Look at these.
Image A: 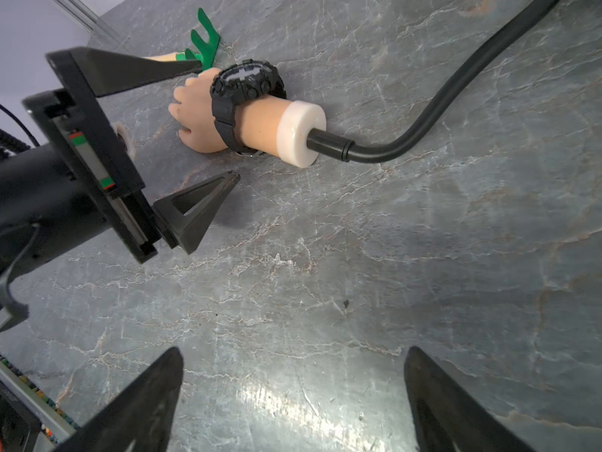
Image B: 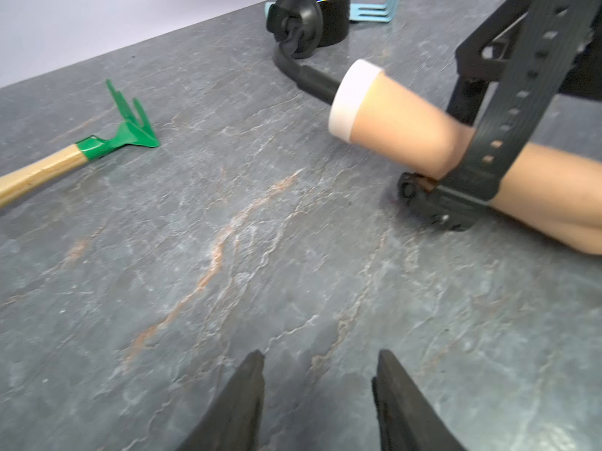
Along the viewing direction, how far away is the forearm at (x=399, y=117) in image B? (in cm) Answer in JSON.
{"answer_cm": 14.4}
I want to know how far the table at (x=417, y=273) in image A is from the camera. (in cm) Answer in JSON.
{"answer_cm": 17.6}
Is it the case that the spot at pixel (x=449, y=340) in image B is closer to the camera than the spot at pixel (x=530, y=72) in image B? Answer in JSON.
{"answer": false}
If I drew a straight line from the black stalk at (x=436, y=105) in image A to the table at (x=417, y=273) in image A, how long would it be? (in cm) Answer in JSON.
{"answer_cm": 11.3}
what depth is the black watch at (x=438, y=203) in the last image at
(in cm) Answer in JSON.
{"answer_cm": 14.6}
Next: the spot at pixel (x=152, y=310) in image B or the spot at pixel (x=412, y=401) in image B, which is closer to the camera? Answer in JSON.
{"answer": "spot at pixel (x=412, y=401) in image B"}
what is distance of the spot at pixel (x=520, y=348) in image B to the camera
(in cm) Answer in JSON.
{"answer_cm": 13.3}
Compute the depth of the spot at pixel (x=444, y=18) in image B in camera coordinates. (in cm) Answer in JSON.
{"answer_cm": 36.7}
